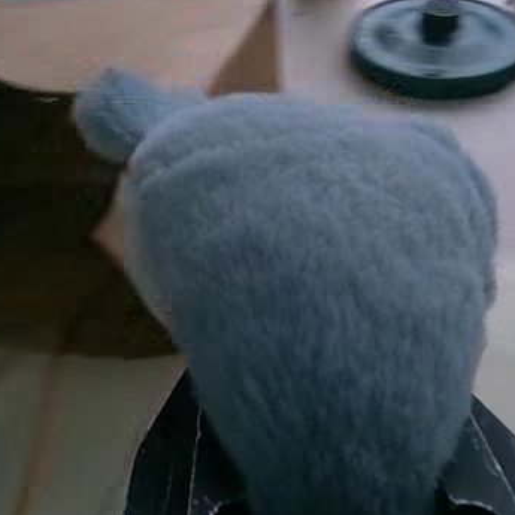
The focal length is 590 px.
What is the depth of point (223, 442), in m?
0.061
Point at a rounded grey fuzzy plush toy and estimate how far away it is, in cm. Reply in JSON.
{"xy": [312, 242], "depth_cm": 6.1}
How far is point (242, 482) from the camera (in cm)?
5.9
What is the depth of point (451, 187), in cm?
6.9
